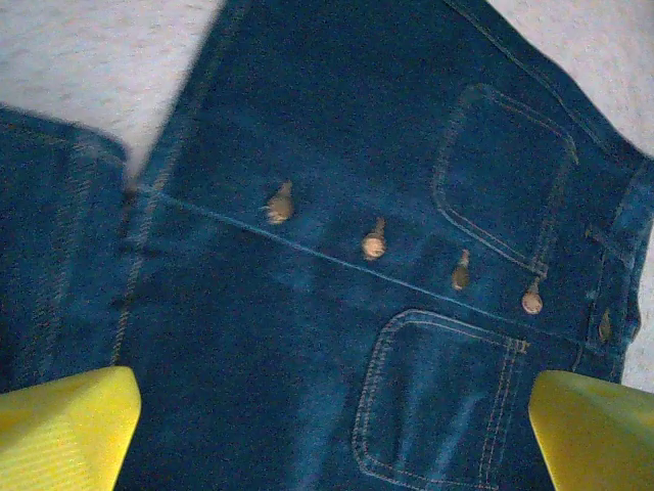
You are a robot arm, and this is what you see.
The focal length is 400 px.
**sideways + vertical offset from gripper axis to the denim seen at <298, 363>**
left 2.3 cm; down 12.3 cm

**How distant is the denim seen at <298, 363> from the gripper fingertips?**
around 18.6 cm

